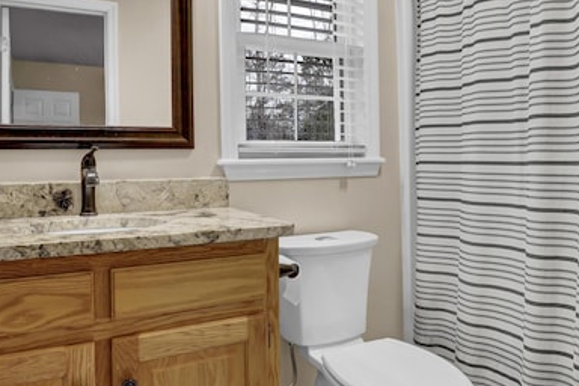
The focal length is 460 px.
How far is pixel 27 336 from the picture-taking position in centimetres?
100

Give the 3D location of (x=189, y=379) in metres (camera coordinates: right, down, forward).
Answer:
(-0.25, 0.46, 1.17)

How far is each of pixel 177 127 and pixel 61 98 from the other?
397mm

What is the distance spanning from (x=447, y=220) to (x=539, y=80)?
0.71 meters

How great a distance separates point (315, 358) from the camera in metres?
1.65

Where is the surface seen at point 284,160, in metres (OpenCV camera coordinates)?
(-0.03, -0.13, 1.86)

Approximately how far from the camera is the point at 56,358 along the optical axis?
40.0 inches

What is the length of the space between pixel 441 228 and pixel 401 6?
3.37ft

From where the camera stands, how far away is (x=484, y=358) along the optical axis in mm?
1913

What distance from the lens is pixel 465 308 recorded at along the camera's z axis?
196 centimetres

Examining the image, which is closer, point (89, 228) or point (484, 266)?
point (89, 228)

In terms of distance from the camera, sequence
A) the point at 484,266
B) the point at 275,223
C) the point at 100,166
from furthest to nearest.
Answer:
1. the point at 484,266
2. the point at 100,166
3. the point at 275,223

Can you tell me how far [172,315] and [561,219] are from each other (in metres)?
1.27

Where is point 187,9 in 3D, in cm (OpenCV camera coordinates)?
(-37, -67, 162)

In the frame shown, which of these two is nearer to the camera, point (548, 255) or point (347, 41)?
point (548, 255)

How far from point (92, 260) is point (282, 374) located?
3.77 feet

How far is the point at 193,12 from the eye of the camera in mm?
1654

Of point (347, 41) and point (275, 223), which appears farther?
point (347, 41)

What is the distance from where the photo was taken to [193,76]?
1.67 meters

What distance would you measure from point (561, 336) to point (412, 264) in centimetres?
70

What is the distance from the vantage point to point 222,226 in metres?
1.21

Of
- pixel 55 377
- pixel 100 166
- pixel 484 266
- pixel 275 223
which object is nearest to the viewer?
pixel 55 377

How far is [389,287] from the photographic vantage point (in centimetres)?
222
